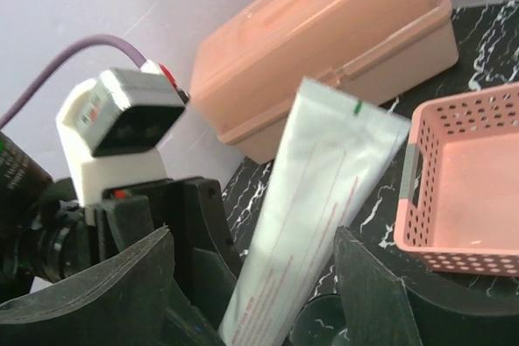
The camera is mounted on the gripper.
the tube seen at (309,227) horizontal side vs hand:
right
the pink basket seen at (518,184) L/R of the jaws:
right
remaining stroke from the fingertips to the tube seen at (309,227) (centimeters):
0.7
